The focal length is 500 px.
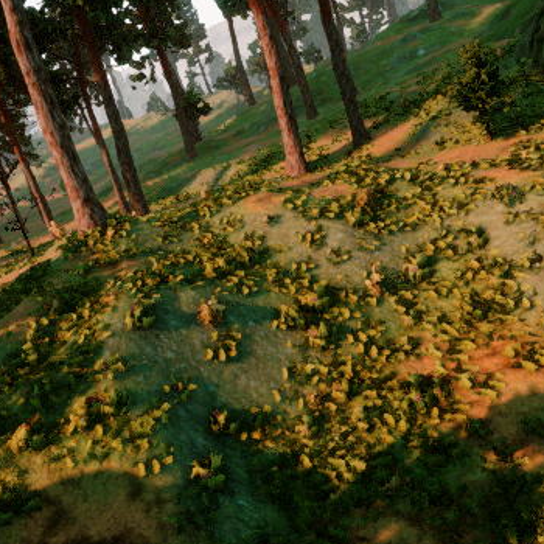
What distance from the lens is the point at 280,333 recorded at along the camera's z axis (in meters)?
12.1

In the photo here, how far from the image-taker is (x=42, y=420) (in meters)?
9.80

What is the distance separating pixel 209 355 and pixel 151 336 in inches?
53.2

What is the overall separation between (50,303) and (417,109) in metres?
20.5

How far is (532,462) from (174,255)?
9426 mm

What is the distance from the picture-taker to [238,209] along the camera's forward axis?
15.8 metres

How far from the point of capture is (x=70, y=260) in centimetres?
1448

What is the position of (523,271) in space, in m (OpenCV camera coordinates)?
(5.60, -0.14, 12.10)

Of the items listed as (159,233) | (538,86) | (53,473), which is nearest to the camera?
(53,473)

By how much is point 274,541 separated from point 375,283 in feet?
21.5

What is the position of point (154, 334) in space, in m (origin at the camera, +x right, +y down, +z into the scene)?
(-2.68, 1.35, 11.33)

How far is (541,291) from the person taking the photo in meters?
11.4

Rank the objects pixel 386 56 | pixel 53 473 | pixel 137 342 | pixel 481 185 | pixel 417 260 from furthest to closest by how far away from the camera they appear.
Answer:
1. pixel 386 56
2. pixel 481 185
3. pixel 417 260
4. pixel 137 342
5. pixel 53 473

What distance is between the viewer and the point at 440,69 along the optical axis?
3173cm

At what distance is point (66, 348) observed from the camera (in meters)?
11.0

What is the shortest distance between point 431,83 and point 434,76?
2.66ft

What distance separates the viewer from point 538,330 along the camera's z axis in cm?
1084

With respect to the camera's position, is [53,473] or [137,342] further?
[137,342]

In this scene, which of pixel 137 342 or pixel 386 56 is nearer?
pixel 137 342

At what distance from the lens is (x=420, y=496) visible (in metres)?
8.75

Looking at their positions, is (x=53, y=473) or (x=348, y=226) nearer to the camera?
(x=53, y=473)

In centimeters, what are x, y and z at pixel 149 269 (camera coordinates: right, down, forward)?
(-325, -11, 1299)

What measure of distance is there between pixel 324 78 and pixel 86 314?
139 feet
